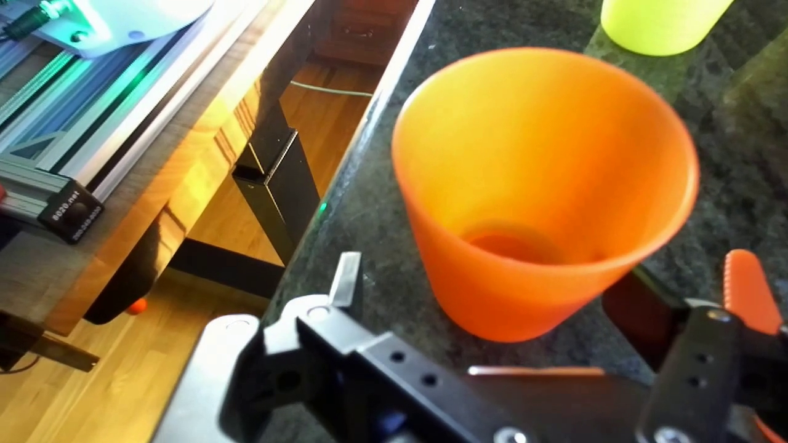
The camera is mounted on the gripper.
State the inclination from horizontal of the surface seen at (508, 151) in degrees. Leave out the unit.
80
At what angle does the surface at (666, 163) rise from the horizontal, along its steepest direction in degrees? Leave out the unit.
80
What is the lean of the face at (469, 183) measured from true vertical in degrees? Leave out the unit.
7
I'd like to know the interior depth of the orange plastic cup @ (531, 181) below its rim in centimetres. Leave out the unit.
8.3
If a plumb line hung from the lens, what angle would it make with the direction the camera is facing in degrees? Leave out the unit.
33
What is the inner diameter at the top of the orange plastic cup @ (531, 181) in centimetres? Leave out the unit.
7.0
